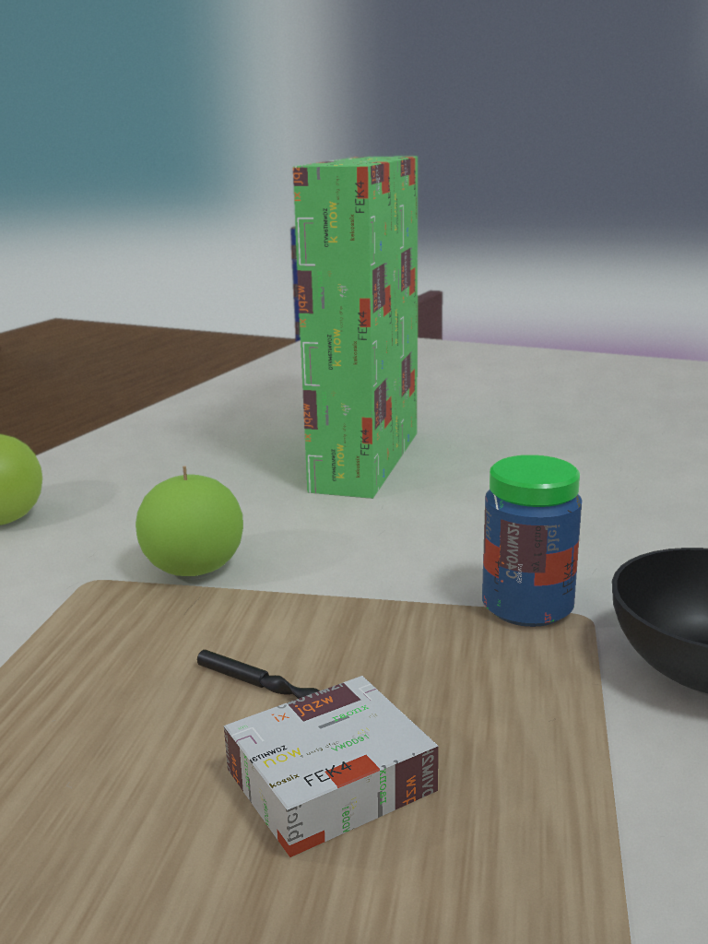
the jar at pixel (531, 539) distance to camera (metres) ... 0.556
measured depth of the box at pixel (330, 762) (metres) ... 0.421
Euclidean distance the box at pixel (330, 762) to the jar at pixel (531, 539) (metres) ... 0.203
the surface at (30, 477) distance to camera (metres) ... 0.740
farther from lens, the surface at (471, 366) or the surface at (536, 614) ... surface at (471, 366)
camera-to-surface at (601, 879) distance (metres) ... 0.389
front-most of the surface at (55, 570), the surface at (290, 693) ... surface at (290, 693)
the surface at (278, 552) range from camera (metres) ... 0.697
